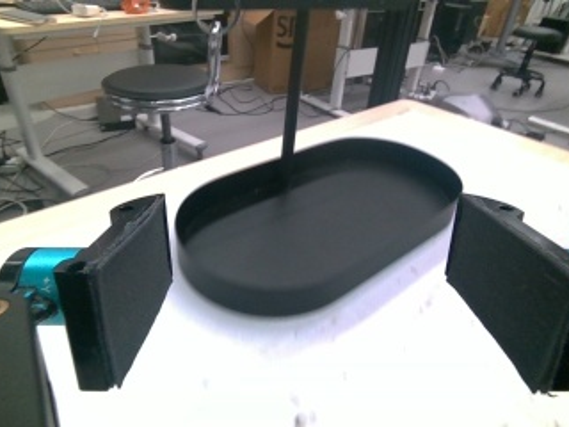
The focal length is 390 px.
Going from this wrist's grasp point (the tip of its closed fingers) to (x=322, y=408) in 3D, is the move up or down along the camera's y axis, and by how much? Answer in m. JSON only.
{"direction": "down", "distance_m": 0.102}

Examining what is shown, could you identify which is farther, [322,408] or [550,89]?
[550,89]

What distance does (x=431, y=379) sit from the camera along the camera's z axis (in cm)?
23.5

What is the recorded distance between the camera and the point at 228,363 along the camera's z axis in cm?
23.4

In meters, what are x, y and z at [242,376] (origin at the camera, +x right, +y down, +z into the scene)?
(-0.025, 0.097, 0.228)

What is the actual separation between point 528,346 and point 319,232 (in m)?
0.272

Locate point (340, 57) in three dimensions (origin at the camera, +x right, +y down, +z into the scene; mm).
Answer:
(321, -896, 2226)

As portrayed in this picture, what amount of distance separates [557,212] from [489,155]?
0.439ft

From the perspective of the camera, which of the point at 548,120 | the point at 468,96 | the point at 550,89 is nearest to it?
the point at 468,96

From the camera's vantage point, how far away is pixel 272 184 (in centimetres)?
39.8

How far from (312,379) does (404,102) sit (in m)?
0.626

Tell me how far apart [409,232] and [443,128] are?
0.333 metres

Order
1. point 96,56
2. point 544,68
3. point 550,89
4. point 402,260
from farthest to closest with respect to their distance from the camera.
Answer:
1. point 544,68
2. point 550,89
3. point 96,56
4. point 402,260

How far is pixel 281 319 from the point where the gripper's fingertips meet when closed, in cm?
16.5

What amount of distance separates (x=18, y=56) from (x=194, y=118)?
3.056 feet

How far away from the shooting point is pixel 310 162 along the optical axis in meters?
0.427

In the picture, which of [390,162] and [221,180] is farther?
[390,162]

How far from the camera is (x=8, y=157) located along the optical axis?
161.6cm

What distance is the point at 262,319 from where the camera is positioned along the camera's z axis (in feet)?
0.864

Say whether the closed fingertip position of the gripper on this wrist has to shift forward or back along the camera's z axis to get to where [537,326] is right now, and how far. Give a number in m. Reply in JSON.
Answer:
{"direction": "back", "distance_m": 0.039}

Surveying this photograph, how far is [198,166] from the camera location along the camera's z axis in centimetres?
46.7

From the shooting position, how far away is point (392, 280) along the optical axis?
0.304 m

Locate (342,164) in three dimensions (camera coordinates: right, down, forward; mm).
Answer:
(67, -57, 452)

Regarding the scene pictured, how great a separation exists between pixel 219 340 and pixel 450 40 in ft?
13.139

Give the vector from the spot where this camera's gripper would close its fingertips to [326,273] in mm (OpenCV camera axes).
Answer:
(26, 39, 192)

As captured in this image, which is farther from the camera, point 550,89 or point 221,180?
point 550,89

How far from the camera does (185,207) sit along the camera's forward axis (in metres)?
0.321
